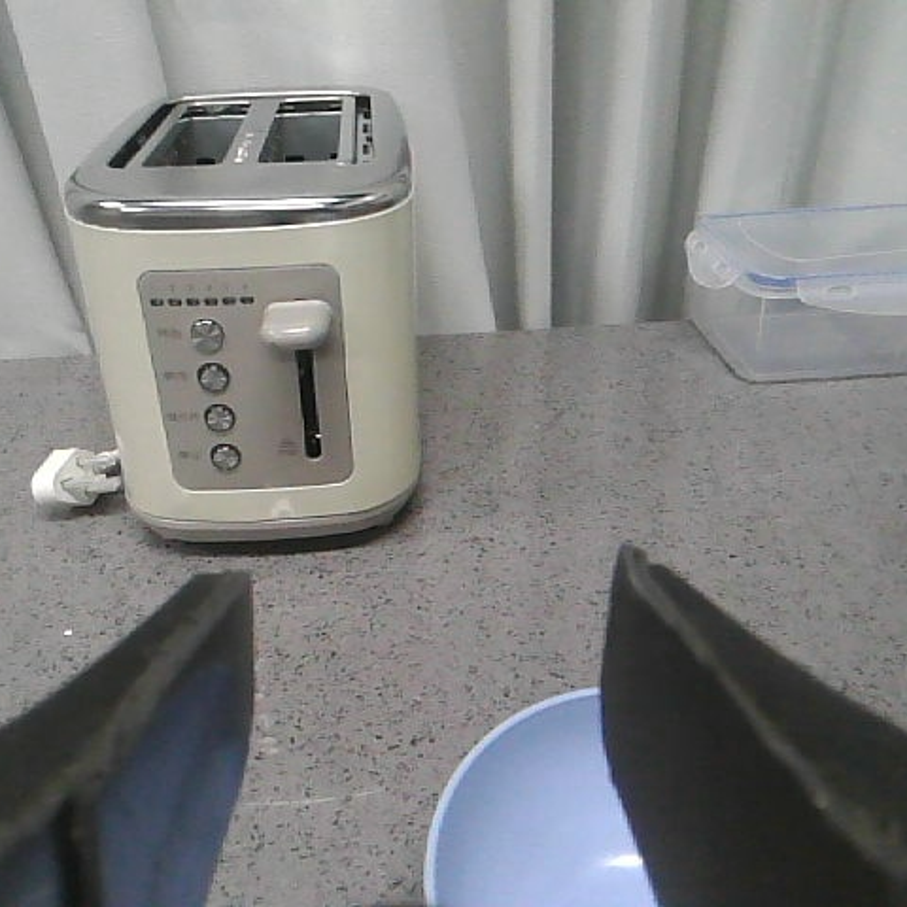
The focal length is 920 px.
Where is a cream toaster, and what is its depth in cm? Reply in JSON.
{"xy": [261, 322], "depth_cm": 39.2}
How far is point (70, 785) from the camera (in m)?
0.069
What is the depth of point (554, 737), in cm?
30.4
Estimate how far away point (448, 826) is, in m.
0.272
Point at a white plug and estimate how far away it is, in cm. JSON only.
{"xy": [65, 477], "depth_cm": 48.5}
